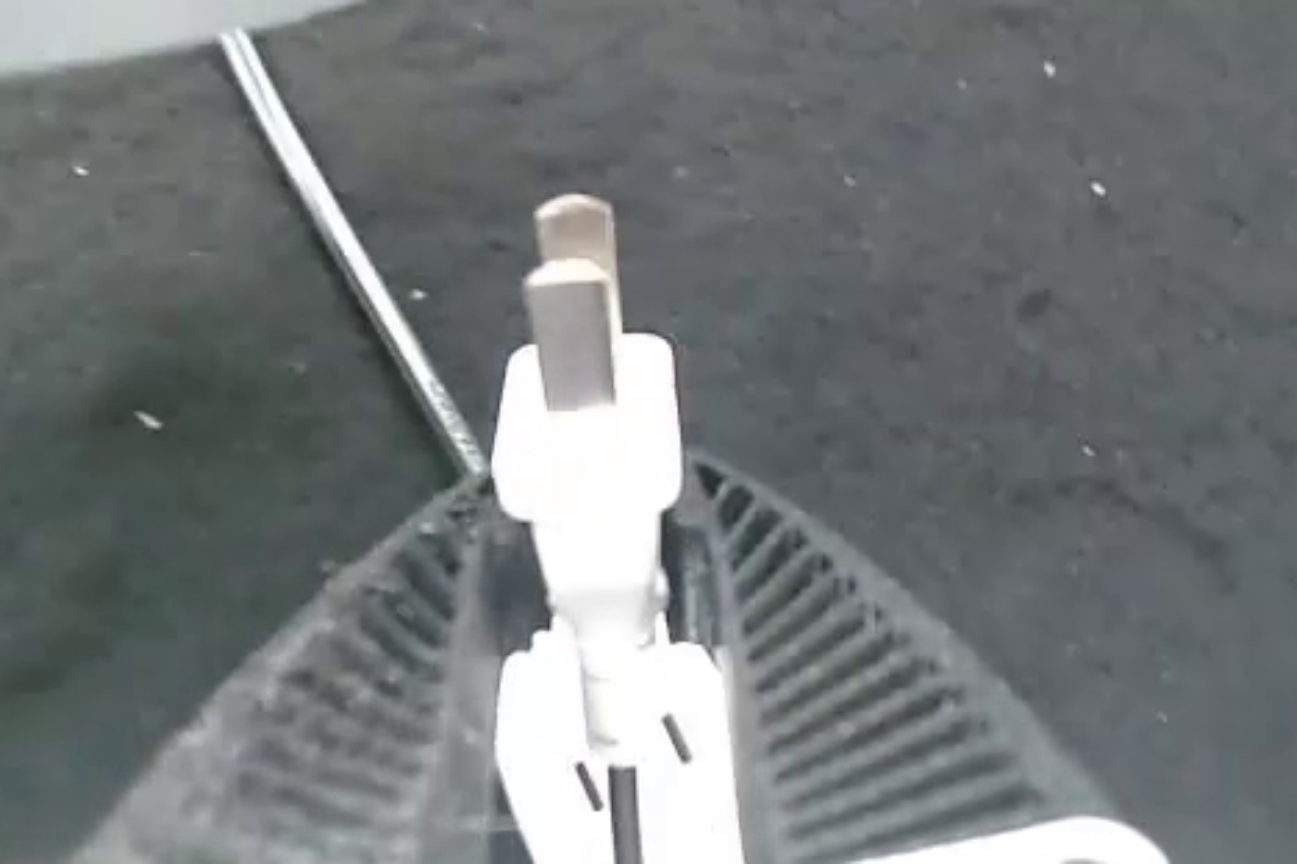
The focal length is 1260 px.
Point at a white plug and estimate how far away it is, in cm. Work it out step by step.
Location: (584, 462)
Edge pixels: (495, 480), (681, 480)
Span in the image = 681 - 495 = 186 px
Physical span ≈ 1.6 cm
Distance from the camera = focal length · physical span / span in the image = 1260 · 1.6 / 186 = 10.8 cm
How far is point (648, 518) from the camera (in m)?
0.110
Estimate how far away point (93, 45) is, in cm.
8.1
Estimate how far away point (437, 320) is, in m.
0.181
